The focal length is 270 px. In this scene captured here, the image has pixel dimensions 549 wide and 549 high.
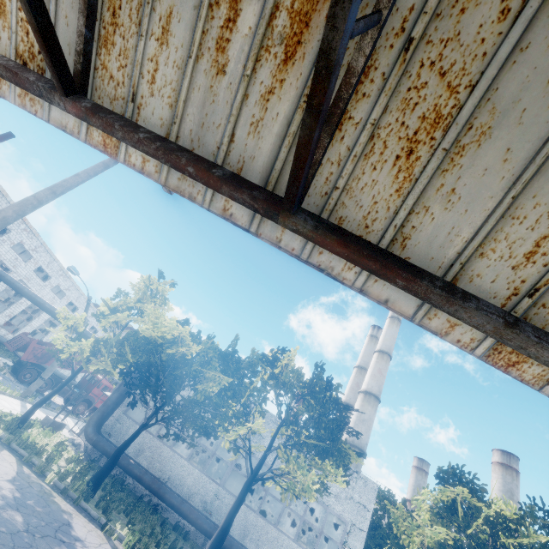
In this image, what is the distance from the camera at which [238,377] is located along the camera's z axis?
13.1 m

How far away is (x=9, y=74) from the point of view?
1.67 metres

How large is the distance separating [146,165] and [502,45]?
1.72 m

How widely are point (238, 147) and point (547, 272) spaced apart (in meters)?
1.49

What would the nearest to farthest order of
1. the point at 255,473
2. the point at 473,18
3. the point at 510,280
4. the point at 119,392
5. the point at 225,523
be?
the point at 473,18
the point at 510,280
the point at 225,523
the point at 255,473
the point at 119,392

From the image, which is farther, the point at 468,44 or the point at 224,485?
the point at 224,485

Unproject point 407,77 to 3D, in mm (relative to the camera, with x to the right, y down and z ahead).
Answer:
(540, -797, 1111)

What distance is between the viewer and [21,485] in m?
8.72

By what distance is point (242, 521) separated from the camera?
16438 mm

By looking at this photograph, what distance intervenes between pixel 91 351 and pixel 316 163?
16.1 meters

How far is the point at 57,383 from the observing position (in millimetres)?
25547

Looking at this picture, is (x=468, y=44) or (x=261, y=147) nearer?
(x=468, y=44)

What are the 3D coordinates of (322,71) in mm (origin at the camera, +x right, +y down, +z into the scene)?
(149, -624, 844)

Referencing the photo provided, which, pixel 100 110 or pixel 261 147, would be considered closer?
pixel 261 147

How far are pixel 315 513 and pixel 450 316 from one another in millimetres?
32710

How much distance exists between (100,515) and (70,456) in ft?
18.4

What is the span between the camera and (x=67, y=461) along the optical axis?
13.2 m

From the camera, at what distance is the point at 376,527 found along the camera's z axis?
2484cm

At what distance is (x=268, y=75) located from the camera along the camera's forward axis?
50.5 inches

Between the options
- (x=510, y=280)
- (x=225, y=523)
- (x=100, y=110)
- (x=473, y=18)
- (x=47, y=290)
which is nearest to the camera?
(x=473, y=18)

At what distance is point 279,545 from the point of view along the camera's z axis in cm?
1608

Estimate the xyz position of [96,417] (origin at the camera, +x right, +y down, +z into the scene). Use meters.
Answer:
(-10.64, 8.54, 16.41)

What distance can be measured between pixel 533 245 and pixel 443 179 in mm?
449
